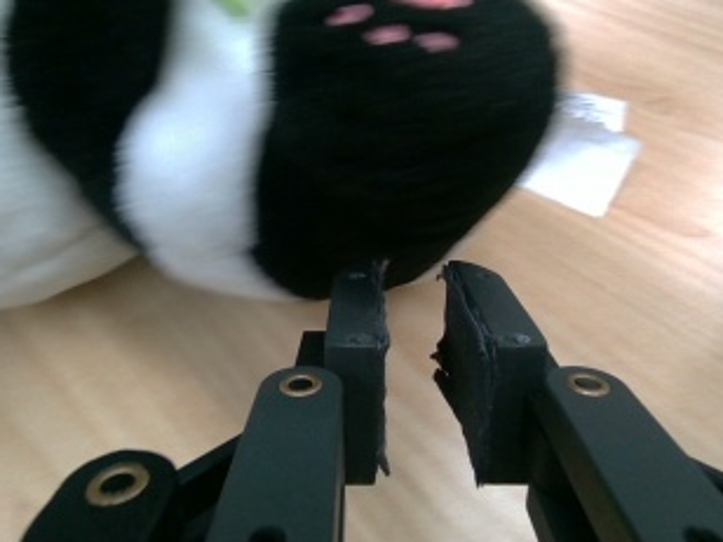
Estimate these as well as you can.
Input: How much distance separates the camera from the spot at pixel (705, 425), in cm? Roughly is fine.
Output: 15
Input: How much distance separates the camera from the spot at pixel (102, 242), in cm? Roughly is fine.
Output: 16
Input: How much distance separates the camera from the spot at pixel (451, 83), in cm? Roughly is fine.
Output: 11
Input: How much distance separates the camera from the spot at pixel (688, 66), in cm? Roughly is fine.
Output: 24
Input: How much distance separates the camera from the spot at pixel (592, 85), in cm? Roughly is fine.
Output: 24
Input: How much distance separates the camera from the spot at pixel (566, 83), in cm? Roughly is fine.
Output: 24
